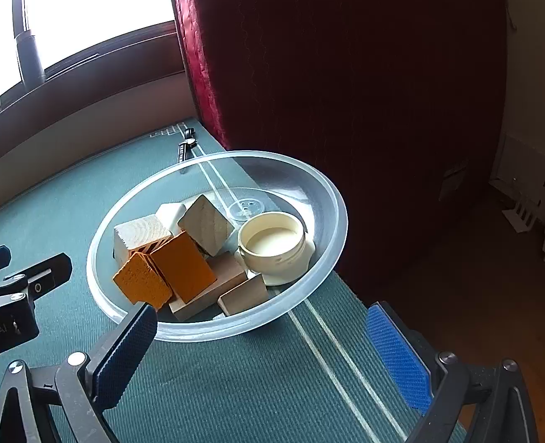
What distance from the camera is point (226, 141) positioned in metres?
0.427

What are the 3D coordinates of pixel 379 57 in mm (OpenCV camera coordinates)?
(236, -359, 443)

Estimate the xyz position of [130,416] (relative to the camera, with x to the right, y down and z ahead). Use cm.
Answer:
(-9.0, 12.4, 10.9)

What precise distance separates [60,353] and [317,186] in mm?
278

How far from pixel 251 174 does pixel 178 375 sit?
0.236 m

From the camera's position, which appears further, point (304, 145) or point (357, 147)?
point (357, 147)

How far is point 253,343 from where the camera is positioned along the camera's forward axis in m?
0.153

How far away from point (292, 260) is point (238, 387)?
0.096 m

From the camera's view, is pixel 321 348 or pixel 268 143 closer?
pixel 321 348

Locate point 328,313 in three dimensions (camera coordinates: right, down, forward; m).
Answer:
(0.039, 0.063, 0.166)

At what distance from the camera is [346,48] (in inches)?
15.85

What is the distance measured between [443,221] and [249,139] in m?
0.974

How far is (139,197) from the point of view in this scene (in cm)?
25.8

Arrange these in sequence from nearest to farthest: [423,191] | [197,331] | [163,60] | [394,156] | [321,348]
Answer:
[197,331], [321,348], [163,60], [394,156], [423,191]

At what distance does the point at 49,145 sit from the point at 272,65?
577 millimetres

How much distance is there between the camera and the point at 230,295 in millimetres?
149

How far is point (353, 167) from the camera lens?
559mm

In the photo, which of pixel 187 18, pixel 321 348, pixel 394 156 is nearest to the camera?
pixel 321 348

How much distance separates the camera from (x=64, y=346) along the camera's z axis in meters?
0.145

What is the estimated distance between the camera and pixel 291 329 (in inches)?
6.28

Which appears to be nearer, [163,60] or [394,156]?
[163,60]

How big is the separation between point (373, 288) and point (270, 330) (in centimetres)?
84.9

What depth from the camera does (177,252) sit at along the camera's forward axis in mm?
165
